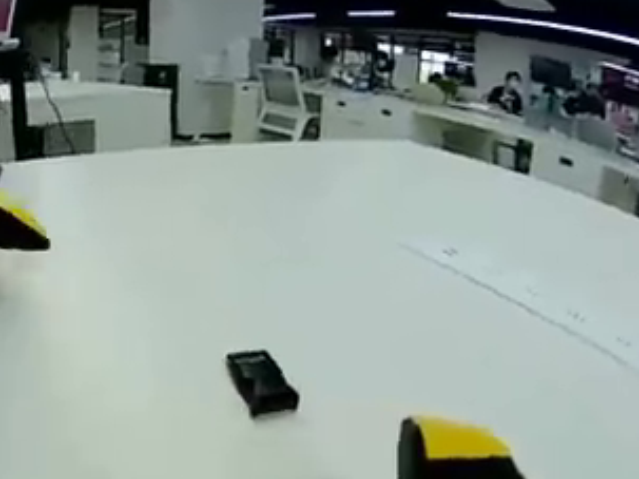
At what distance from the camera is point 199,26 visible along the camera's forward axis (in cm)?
429.8

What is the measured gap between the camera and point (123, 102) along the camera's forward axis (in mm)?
1864

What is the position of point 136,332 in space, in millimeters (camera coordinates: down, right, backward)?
(48, -90, -206)

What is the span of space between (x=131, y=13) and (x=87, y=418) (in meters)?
5.738

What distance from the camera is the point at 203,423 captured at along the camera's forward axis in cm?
16.0

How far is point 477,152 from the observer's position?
2.933 meters

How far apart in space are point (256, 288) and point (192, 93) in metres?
4.687

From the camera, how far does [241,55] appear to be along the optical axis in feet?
13.018

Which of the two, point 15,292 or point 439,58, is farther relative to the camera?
point 439,58

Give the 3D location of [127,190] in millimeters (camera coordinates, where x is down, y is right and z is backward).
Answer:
(-51, -195, -424)

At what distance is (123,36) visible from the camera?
4662 millimetres

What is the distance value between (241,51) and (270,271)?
4139 mm

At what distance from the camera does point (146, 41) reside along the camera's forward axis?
4.738 metres

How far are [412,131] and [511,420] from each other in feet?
8.882

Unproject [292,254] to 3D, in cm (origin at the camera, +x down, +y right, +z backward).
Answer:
(1.1, -2.0, -32.6)

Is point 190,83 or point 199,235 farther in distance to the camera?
point 190,83

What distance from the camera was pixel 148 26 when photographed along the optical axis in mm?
4606

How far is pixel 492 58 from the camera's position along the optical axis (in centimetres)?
485.1

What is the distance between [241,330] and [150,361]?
53 mm

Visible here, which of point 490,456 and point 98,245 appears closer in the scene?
point 490,456

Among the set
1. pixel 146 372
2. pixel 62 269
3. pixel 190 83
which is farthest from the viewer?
pixel 190 83

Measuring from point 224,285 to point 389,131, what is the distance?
2.725 m

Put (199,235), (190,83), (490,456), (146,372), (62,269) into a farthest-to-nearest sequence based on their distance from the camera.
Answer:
(190,83)
(199,235)
(62,269)
(146,372)
(490,456)
